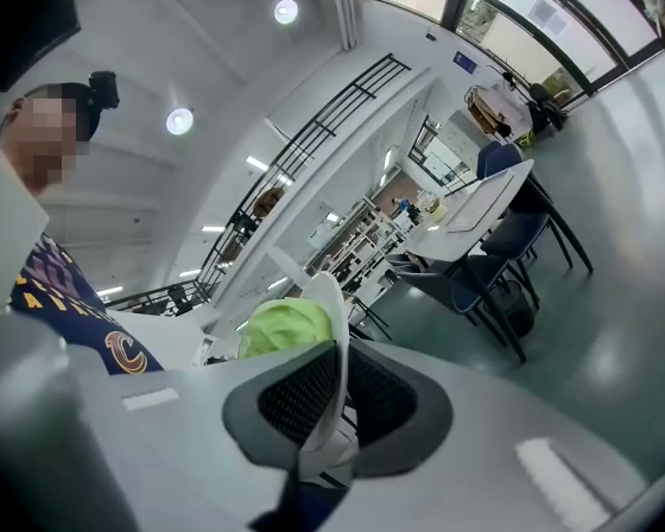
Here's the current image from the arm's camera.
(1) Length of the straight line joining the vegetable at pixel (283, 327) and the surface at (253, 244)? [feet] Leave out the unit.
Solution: 13.8
